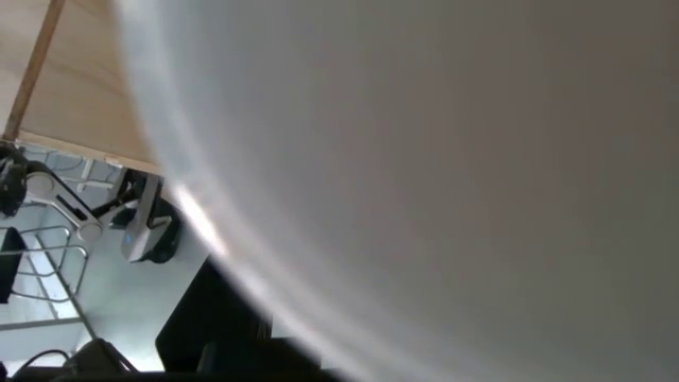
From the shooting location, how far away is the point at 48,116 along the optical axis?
1.924 feet

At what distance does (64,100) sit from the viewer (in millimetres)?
594

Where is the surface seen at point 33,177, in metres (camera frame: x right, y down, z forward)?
(-1.234, -0.047, 1.393)

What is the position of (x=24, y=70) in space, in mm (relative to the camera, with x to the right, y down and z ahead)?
(-501, -190, 551)

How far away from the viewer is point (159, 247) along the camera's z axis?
69.42 inches

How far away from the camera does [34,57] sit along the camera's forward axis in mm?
551

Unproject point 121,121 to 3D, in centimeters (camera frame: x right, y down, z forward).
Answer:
(-41.8, -13.1, 66.5)

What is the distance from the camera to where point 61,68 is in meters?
0.576

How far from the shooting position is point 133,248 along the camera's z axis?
5.411 feet

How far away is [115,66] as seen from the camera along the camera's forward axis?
0.625 m

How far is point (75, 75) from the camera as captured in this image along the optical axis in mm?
593

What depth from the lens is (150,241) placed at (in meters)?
1.699
